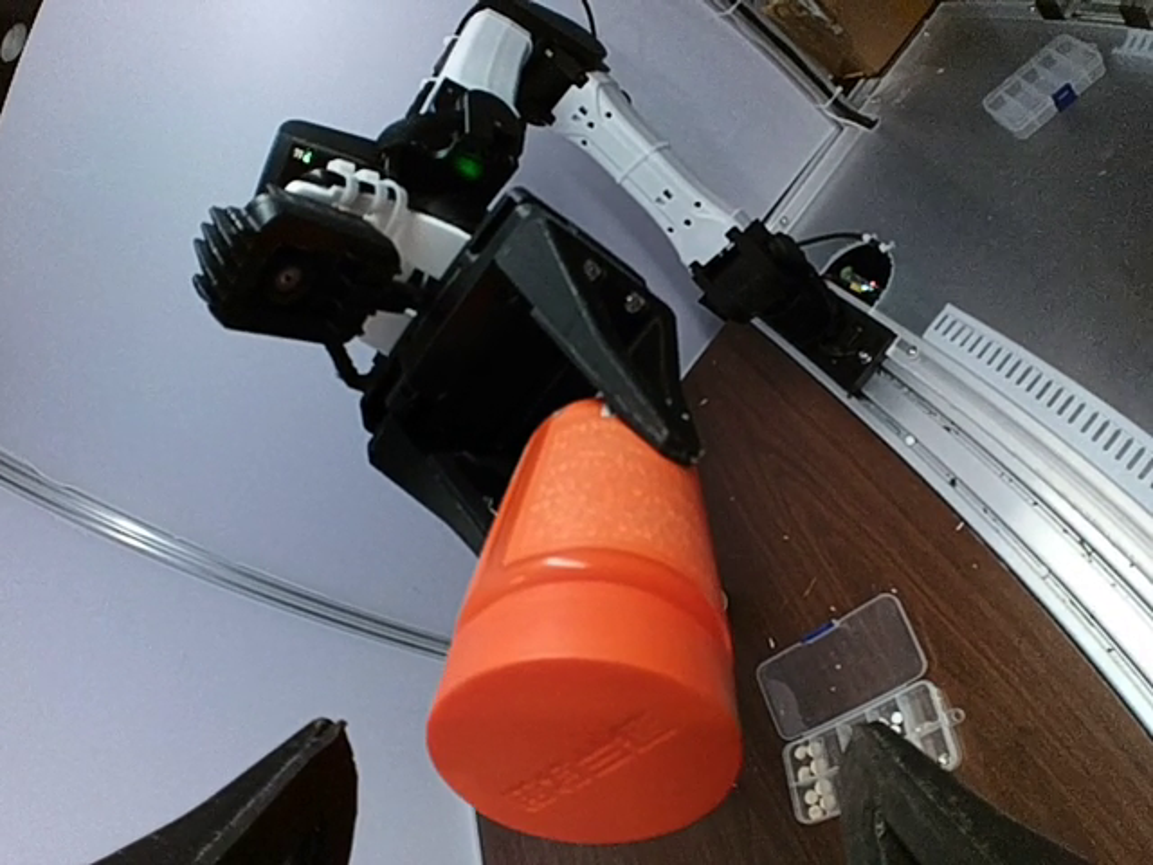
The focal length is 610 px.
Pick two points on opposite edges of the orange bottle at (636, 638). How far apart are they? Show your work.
True size: about 4.5 cm
Edges: (471, 589), (730, 667)
Size in pixels = sqrt((730 - 471)^2 + (667 - 589)^2) = 270 px
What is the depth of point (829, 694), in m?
0.398
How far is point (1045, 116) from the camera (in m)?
0.395
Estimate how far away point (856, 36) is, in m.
0.591
